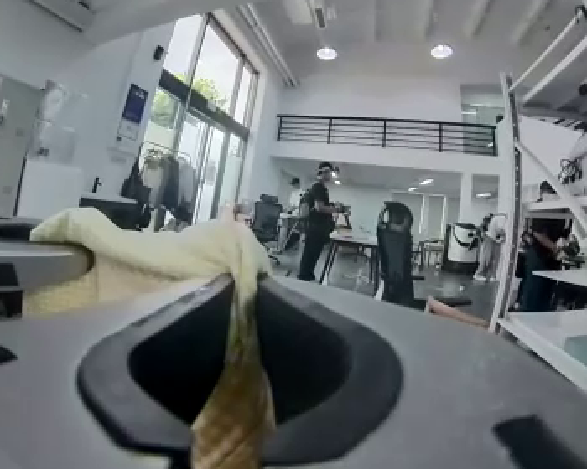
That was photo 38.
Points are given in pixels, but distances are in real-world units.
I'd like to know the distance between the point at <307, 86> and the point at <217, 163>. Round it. 13 ft
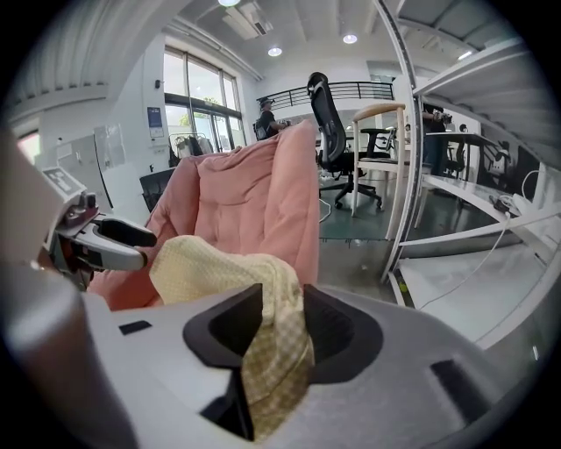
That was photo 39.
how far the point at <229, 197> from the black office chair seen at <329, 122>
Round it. 3 ft
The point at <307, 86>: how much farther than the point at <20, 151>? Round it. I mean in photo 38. 18 ft
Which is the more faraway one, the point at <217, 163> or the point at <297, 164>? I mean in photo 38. The point at <297, 164>
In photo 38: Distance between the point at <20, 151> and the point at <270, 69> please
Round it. 21 ft
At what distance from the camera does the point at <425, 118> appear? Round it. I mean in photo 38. 20 ft
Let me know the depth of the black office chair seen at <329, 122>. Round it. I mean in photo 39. 3 ft
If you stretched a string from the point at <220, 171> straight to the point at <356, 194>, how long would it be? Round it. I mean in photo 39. 3 ft
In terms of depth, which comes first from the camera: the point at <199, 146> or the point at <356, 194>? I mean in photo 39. The point at <356, 194>
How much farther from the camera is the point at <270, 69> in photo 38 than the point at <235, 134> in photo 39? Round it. 4 ft
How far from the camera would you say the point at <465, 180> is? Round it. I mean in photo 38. 20 ft
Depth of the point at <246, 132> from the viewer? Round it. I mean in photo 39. 16 ft
